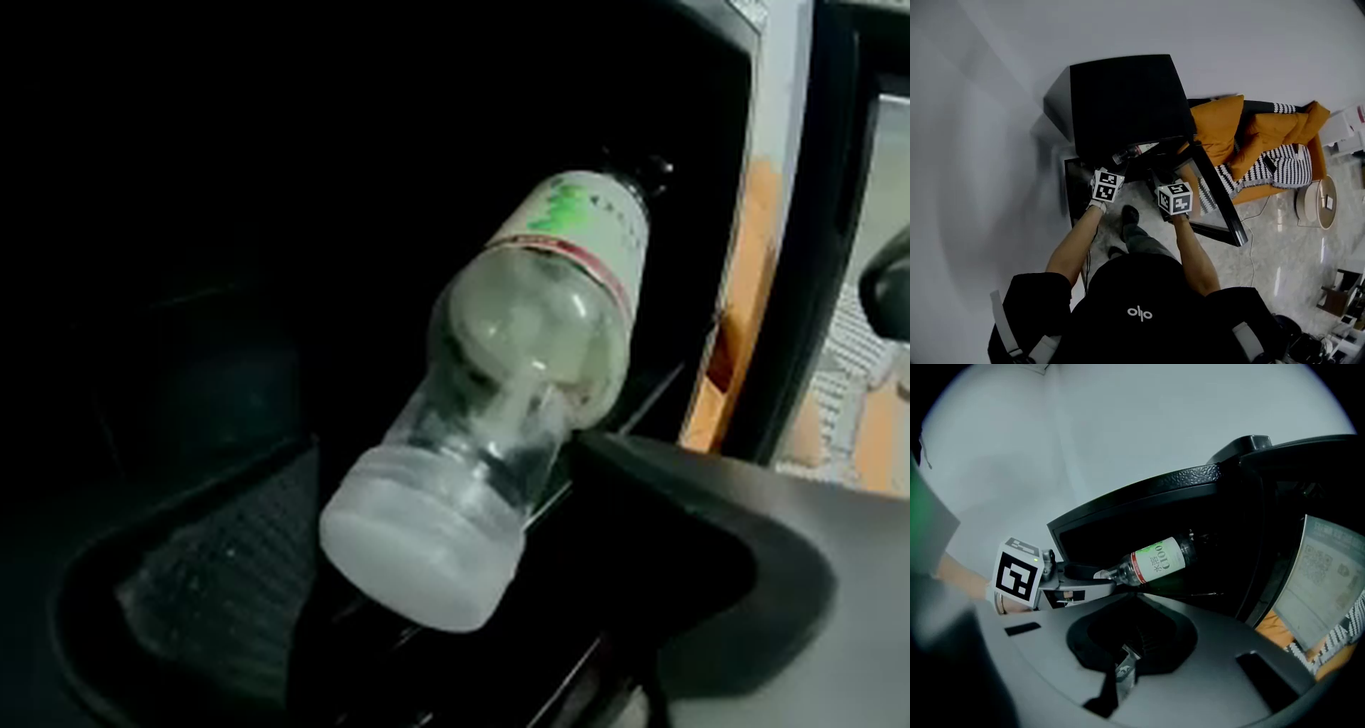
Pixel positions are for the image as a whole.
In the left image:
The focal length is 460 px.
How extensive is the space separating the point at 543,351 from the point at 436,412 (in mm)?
30

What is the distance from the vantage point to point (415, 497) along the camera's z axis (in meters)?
0.093

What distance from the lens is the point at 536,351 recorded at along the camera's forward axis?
115 millimetres

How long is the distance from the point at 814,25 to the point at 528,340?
0.217m

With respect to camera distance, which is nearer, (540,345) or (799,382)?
(540,345)

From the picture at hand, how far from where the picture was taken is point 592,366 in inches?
4.66

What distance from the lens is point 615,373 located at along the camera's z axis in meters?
0.123

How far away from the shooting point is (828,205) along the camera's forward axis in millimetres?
191

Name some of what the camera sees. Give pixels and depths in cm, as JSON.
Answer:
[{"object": "bottle", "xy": [522, 345], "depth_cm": 11.4}]

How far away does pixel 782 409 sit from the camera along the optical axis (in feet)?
0.844

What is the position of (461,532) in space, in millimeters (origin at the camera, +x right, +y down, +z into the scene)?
(1, 33, 92)

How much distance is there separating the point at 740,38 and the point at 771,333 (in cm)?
16.0

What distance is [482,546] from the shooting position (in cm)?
9.4

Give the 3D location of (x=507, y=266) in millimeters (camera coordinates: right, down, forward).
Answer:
(14, -25, 117)

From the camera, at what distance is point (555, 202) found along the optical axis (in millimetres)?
132

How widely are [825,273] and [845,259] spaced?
0.049ft
